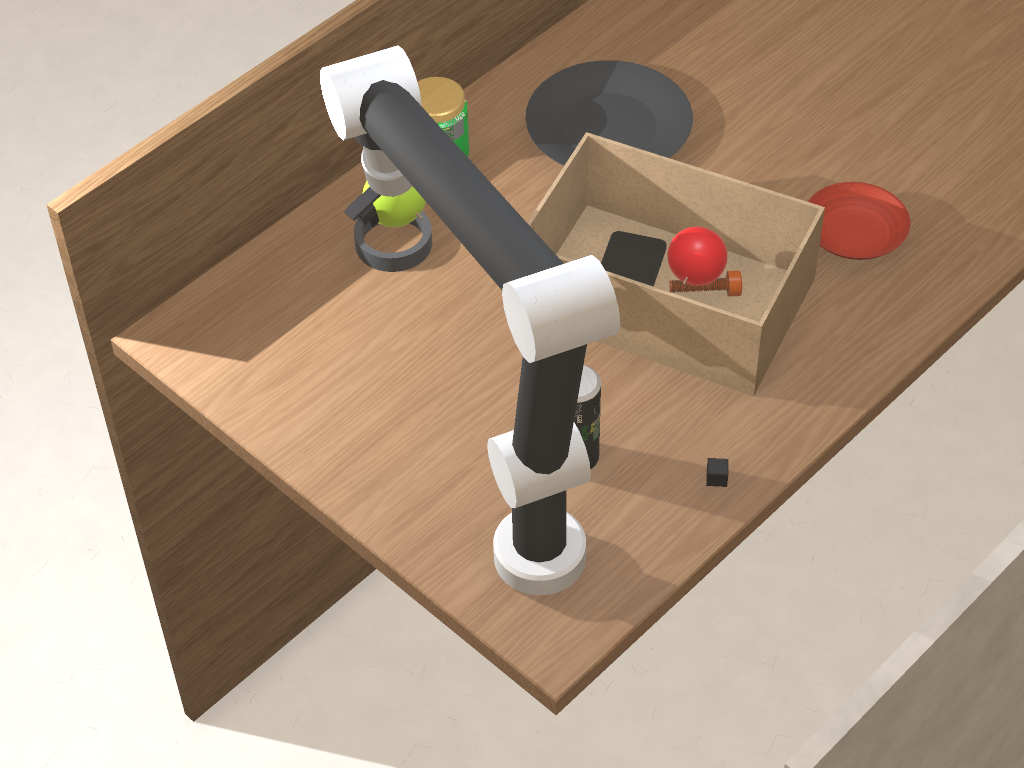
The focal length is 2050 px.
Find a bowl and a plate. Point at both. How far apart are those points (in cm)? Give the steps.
Bowl: pixel (861, 220), depth ≈ 250.0 cm
Plate: pixel (609, 109), depth ≈ 263.3 cm
Offset in the image plane ≈ 33.7 cm
Depth offset = 263.3 - 250.0 = 13.3 cm
Straight-line distance = sqrt(offset in the image plane^2 + depth offset^2) = sqrt(33.7^2 + 13.3^2) = 36.2 cm
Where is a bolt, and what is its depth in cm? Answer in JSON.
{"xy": [720, 283], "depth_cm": 241.2}
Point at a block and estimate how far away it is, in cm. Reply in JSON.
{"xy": [717, 472], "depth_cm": 223.5}
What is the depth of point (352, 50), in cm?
249.4
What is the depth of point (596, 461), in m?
2.264
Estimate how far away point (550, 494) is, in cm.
205.0
